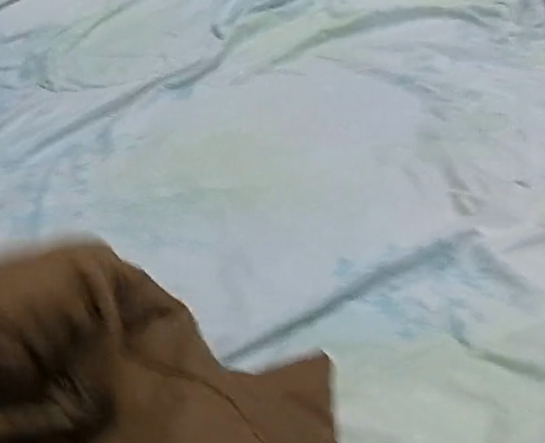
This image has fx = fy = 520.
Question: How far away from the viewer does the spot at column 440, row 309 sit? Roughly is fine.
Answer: around 38 cm

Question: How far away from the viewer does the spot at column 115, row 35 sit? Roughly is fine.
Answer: around 76 cm

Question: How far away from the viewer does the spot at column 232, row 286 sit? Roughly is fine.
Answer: around 40 cm

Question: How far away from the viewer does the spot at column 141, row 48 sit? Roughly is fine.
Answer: around 74 cm

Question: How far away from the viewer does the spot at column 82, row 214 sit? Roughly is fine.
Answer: around 49 cm

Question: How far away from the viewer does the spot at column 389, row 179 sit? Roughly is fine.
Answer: around 51 cm

